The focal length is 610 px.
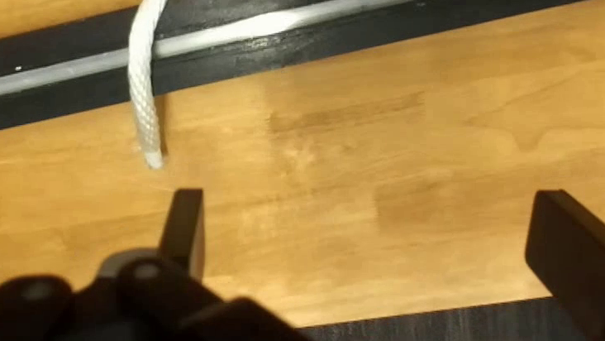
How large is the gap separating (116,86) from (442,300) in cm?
37.0

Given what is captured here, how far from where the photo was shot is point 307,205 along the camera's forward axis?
0.56 m

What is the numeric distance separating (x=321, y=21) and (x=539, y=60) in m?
0.20

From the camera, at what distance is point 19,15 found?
0.48 metres

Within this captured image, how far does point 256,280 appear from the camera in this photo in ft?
1.94

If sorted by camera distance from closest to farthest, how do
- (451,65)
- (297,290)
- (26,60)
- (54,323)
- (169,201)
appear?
(54,323), (26,60), (451,65), (169,201), (297,290)

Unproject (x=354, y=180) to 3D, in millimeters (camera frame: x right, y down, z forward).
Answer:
(46, 9, 552)

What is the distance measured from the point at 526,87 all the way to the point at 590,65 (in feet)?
0.17

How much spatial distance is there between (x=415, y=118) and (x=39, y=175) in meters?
0.34

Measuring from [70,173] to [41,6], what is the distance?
150 mm

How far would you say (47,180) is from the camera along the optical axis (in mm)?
541

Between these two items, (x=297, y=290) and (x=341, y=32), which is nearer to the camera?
(x=341, y=32)

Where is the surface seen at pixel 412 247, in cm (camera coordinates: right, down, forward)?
(10.2, 7.1, 58.2)

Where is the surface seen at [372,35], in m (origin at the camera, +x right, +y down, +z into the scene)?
(0.050, -0.099, 0.444)

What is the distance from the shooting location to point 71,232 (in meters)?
0.56

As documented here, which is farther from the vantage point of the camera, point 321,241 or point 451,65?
point 321,241

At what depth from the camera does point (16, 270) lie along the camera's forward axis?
0.58m

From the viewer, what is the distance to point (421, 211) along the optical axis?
1.858ft

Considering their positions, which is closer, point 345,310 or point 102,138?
point 102,138

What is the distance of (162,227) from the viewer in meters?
0.56

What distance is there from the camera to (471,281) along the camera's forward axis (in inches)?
23.55

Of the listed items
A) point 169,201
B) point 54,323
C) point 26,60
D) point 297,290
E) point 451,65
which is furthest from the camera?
point 297,290

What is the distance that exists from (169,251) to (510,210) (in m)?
0.49
